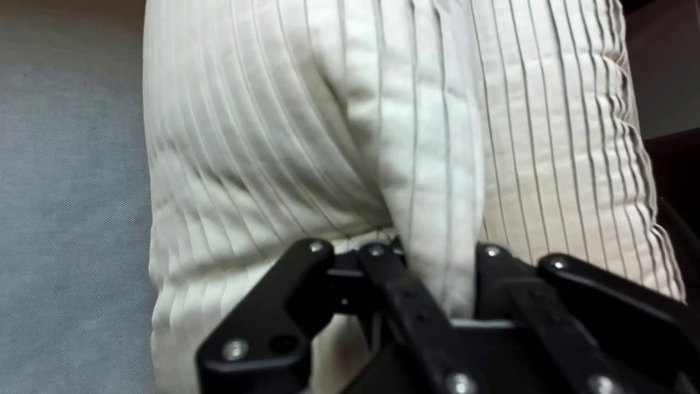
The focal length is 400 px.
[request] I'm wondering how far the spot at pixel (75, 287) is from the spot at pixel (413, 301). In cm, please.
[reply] Around 32.0 centimetres
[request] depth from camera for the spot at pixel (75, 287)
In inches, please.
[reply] Around 12.3 inches
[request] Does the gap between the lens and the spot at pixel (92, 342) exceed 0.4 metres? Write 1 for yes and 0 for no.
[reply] 0
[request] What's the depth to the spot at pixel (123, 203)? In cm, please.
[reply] Around 33.7 centimetres
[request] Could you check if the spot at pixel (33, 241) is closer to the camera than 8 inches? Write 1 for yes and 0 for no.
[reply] 0
